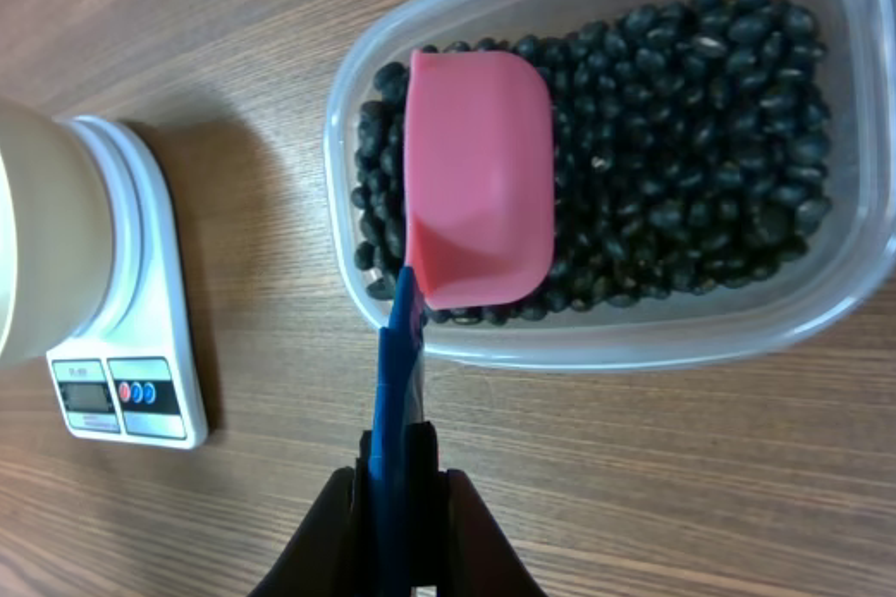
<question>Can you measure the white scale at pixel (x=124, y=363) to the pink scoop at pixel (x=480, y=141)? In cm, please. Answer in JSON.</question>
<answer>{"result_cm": 31.5}</answer>
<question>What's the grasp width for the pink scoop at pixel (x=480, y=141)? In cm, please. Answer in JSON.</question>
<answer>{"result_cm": 3.8}</answer>
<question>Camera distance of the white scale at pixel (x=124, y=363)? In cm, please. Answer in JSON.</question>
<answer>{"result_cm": 36.4}</answer>
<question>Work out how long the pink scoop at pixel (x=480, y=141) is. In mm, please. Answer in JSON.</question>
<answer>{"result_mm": 65}</answer>
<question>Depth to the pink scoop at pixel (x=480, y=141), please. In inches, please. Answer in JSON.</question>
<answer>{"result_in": 5.4}</answer>
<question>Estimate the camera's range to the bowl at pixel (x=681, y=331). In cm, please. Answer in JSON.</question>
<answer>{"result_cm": 14.8}</answer>
